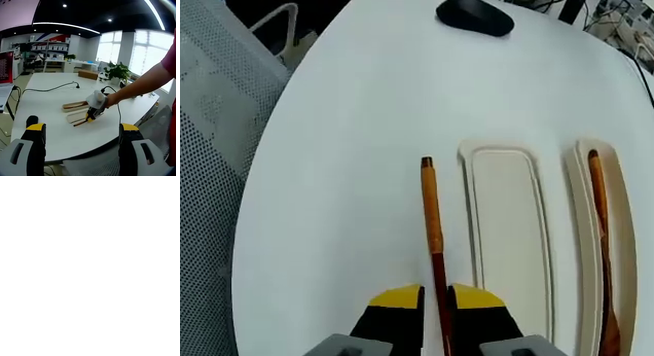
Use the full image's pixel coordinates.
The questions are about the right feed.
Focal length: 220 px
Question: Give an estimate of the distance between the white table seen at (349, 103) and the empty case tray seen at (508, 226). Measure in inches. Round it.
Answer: 6 inches

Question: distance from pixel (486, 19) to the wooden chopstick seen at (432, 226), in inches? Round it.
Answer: 10 inches

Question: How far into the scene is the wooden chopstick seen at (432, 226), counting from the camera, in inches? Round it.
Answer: 5 inches

